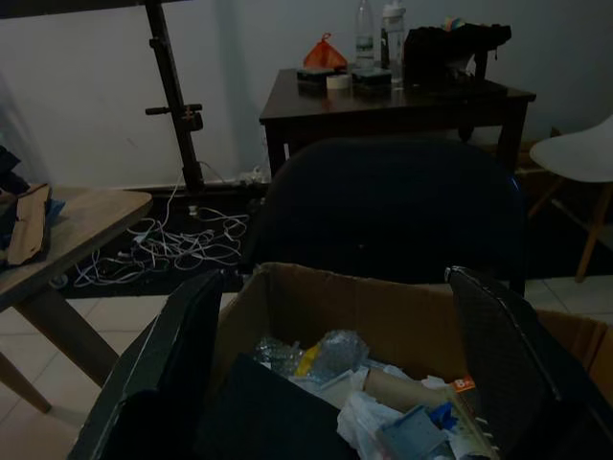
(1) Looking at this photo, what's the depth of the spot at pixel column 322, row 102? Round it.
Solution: roughly 44 in
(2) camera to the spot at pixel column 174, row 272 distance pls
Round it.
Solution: roughly 63 in
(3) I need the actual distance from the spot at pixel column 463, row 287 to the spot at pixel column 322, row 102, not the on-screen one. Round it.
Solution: roughly 42 in
